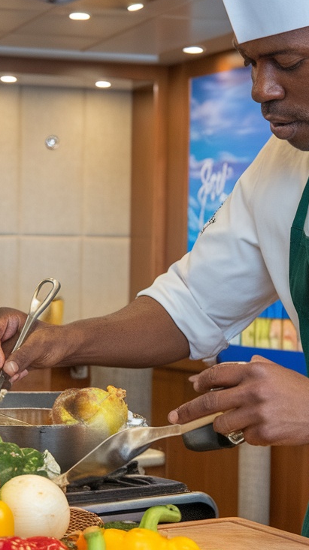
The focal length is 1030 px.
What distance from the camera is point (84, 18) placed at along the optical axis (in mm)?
4585

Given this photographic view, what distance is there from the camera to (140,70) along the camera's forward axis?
576 cm

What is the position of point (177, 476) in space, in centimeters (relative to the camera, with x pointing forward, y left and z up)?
(539, -12, -107)

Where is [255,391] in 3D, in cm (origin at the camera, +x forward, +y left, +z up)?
(124, -12, -14)

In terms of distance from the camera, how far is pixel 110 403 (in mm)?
1784

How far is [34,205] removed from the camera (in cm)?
589

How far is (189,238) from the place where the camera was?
5542mm

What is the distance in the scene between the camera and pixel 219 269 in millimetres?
1865

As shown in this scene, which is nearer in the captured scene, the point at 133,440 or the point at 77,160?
the point at 133,440

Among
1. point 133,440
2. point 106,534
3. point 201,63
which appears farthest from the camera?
point 201,63

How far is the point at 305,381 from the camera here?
1256 millimetres

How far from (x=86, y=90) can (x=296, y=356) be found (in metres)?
2.34

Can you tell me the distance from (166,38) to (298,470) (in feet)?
7.10

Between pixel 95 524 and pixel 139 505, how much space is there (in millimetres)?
213

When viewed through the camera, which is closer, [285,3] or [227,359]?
[285,3]

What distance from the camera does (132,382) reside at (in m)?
5.61

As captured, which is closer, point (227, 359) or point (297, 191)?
point (297, 191)

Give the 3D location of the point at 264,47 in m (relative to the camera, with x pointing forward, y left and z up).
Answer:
(1.47, -0.15, 0.32)

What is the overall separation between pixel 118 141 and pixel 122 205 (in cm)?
38

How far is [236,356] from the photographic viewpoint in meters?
4.99

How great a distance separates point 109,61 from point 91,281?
1.26m

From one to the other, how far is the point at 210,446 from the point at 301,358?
3.15 metres

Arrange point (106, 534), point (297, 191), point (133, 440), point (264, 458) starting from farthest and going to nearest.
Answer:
point (264, 458) → point (297, 191) → point (133, 440) → point (106, 534)
